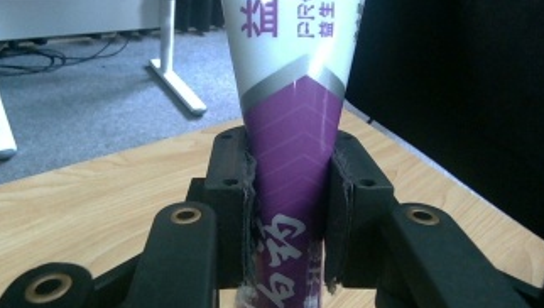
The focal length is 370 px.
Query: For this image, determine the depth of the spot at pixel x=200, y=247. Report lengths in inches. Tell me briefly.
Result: Estimated at 2.5 inches.
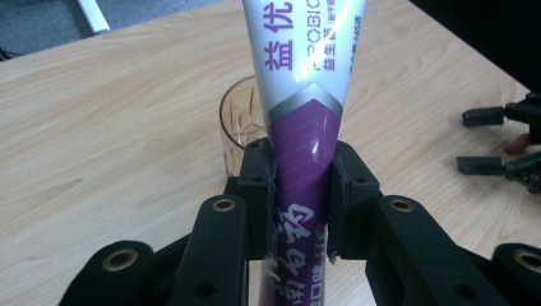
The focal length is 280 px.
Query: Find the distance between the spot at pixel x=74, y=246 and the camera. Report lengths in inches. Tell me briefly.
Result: Roughly 9.3 inches.
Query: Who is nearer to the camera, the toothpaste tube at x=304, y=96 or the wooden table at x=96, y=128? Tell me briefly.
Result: Looks like the toothpaste tube.
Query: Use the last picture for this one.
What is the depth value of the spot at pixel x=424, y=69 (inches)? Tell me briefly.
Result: 15.9 inches.
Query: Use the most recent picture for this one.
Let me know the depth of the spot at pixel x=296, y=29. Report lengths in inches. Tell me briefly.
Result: 3.1 inches or so.
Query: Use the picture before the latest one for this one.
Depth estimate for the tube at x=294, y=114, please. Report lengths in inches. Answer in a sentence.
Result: The tube at x=294, y=114 sits about 3.4 inches away.
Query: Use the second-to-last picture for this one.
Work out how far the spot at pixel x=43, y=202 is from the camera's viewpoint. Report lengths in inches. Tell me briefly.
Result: Roughly 13.3 inches from the viewpoint.
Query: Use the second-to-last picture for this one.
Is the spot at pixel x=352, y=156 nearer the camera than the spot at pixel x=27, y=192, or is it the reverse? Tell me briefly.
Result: the spot at pixel x=352, y=156
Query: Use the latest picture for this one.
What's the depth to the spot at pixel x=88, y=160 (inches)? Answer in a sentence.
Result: That's 10.9 inches.
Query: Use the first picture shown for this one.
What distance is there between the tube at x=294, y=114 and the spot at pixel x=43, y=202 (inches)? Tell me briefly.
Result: Approximately 13.5 inches.
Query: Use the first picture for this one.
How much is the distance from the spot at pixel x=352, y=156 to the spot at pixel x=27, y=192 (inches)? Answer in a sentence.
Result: I get 14.3 inches.
